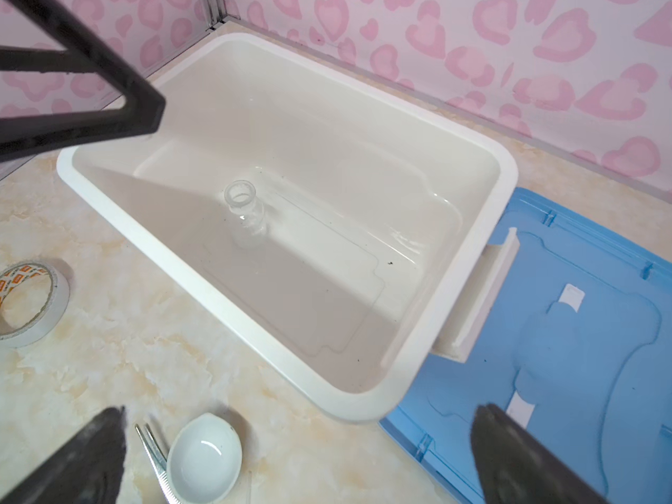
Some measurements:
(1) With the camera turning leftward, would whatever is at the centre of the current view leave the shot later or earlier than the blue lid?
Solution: later
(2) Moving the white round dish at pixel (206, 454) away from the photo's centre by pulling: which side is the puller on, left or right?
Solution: left
